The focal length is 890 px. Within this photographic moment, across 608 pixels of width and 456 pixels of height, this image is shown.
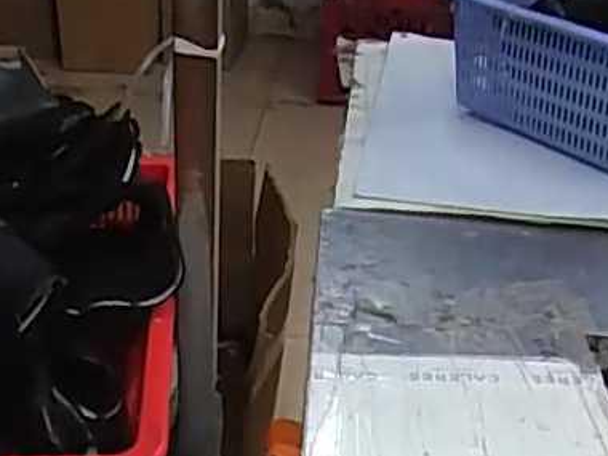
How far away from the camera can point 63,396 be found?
2.095 ft

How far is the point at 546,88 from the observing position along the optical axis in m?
1.02

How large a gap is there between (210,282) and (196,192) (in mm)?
73

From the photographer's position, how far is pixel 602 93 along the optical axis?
3.156 feet

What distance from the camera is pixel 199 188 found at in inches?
26.05

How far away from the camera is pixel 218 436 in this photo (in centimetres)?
76.7

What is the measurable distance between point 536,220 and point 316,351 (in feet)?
1.09

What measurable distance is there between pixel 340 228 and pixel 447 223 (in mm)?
115

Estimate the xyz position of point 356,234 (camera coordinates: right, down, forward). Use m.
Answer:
(0.052, 0.007, 0.905)

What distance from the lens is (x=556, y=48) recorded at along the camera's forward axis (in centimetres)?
98.6

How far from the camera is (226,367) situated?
125.6cm

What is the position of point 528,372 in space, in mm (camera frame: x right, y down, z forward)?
(179, 115, 703)

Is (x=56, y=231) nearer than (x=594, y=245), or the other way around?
(x=56, y=231)

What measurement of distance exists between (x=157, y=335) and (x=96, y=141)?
0.805 ft

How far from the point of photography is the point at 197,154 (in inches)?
25.56

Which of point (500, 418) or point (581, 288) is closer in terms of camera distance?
point (500, 418)

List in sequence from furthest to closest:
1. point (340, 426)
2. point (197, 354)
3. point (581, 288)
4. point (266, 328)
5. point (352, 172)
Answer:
point (266, 328) > point (352, 172) > point (581, 288) > point (197, 354) > point (340, 426)

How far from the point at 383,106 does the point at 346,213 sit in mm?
295

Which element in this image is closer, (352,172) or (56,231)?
(56,231)

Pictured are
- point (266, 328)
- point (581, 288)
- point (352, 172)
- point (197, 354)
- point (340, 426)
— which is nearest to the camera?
point (340, 426)

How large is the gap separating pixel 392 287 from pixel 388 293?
1.2 cm

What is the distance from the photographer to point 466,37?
113.2cm

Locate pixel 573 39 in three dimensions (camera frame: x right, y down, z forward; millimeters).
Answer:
(287, -199, 966)
